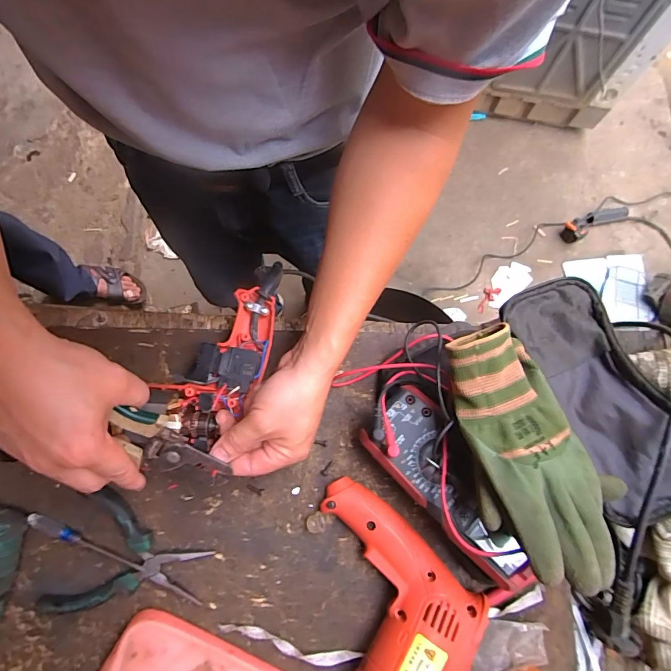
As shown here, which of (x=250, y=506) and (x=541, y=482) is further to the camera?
(x=250, y=506)

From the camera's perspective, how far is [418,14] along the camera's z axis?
0.229 metres

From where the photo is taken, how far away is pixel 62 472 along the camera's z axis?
0.275 metres

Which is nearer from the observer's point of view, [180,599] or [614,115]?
[180,599]

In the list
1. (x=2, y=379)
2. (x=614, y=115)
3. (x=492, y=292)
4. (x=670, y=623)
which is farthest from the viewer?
(x=614, y=115)

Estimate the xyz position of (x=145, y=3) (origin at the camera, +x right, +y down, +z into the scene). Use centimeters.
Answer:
(-12.6, -22.0, 26.6)

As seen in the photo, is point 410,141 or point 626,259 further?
point 626,259

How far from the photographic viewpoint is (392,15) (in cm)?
24.8

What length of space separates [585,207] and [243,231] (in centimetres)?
131.8

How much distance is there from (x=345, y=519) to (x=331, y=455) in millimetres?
61

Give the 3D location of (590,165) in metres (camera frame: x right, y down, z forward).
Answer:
(0.929, -0.621, 1.462)

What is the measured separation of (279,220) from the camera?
0.496m

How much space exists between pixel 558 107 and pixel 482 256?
0.601 meters

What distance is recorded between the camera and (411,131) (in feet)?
0.996

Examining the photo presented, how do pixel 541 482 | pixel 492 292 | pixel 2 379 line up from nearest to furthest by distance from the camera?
pixel 2 379
pixel 541 482
pixel 492 292

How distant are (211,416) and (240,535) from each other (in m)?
0.122

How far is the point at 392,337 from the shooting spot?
1.450 feet

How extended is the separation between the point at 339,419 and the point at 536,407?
0.609ft

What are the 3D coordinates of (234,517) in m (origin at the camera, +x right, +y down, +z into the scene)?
(-0.100, 0.180, 0.395)

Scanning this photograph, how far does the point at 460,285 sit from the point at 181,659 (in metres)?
1.200

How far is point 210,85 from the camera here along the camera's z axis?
1.009 ft

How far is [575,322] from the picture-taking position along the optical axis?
1.390 feet

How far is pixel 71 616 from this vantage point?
378mm
